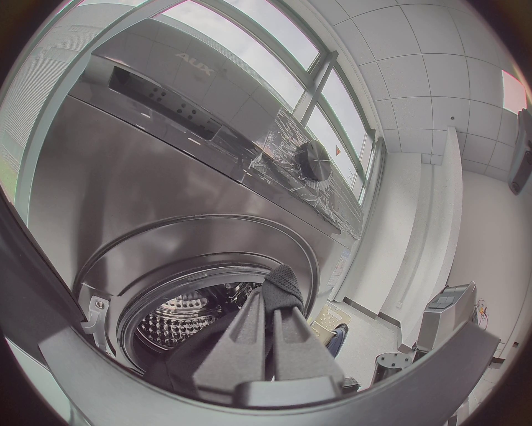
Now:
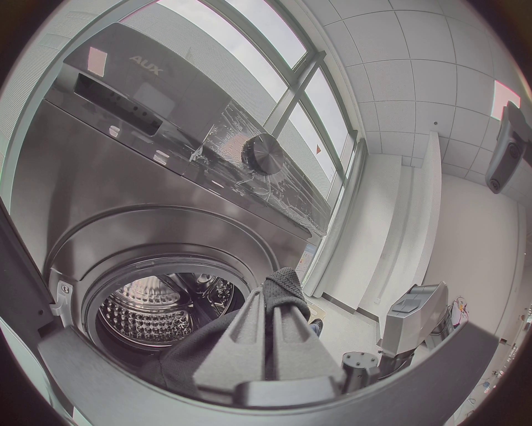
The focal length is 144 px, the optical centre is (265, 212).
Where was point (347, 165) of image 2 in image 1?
[366, 165]
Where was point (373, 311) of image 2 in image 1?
[394, 316]
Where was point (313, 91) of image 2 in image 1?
[328, 92]
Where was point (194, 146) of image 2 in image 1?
[254, 153]
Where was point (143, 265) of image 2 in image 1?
[195, 277]
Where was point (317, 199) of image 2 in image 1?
[353, 203]
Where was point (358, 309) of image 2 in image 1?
[380, 314]
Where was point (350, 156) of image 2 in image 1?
[369, 156]
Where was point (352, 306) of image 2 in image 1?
[374, 311]
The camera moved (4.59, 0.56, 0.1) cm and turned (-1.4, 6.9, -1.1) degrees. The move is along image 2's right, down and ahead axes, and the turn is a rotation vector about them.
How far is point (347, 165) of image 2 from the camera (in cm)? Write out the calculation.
Same point in image 1: (366, 165)
Lens distortion: too large to triangulate
Depth by eye ≈ 211.2 cm
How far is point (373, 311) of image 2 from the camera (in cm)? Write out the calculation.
Same point in image 1: (394, 316)
Lens distortion: too large to triangulate
Depth by eye ≈ 171.5 cm
